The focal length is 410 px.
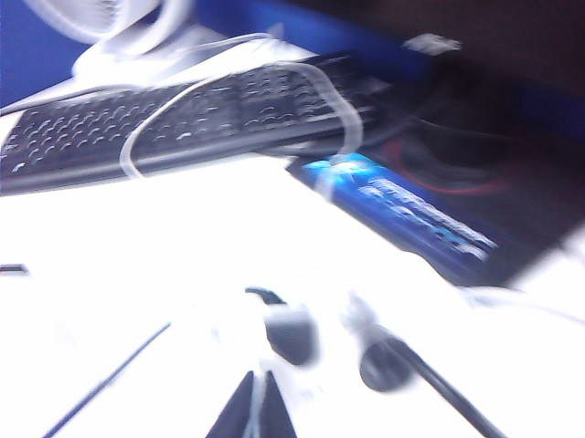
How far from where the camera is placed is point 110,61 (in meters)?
0.69

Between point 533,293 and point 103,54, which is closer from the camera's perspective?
point 533,293

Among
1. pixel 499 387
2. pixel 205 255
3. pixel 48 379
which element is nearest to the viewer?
pixel 499 387

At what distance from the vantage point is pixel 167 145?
0.46 metres

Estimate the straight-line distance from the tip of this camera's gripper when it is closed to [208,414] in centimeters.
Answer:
18.2

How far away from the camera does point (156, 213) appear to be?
42.0cm

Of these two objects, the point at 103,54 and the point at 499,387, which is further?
the point at 103,54

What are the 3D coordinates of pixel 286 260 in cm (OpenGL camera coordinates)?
(-1.0, -3.8, -36.3)

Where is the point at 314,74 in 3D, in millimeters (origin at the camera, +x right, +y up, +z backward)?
(22, 183, -531)

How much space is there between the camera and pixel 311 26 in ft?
1.94

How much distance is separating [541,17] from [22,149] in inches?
20.42

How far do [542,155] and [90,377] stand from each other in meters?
0.43

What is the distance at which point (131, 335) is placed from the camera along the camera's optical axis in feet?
1.07

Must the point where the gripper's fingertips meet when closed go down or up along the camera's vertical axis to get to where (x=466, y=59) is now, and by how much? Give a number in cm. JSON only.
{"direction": "up", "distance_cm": 15.1}

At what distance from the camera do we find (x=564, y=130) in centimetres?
40.4

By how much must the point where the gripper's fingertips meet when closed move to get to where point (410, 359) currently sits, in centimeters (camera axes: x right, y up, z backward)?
(7.9, -5.1, -16.1)

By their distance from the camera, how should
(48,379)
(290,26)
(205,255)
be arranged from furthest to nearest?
1. (290,26)
2. (205,255)
3. (48,379)

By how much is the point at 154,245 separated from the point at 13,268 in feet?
0.43

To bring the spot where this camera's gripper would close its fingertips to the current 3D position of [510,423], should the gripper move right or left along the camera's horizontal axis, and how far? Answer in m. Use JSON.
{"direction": "right", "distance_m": 0.139}

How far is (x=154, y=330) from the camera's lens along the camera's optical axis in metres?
0.33

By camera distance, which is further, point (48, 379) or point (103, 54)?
point (103, 54)

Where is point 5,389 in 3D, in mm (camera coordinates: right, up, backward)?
(-221, -130, -313)

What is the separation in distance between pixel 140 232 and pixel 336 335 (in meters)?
0.23

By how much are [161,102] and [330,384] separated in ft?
1.33

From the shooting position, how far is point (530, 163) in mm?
386

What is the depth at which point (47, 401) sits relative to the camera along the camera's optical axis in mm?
298

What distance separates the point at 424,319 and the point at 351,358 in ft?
0.18
